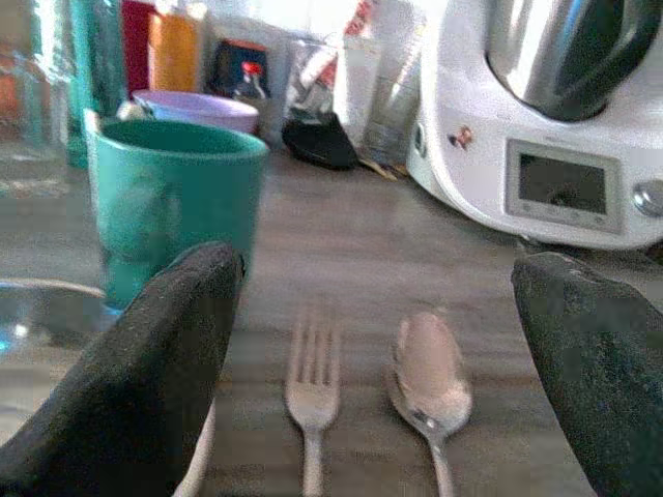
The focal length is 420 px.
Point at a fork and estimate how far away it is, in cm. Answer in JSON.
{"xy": [310, 398], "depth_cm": 18.5}
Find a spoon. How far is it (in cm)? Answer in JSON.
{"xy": [431, 377], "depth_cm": 19.6}
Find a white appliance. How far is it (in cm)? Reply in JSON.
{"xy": [539, 144], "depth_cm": 43.8}
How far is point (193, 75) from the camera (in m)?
0.571
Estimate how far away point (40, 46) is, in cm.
29.7
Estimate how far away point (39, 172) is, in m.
0.327
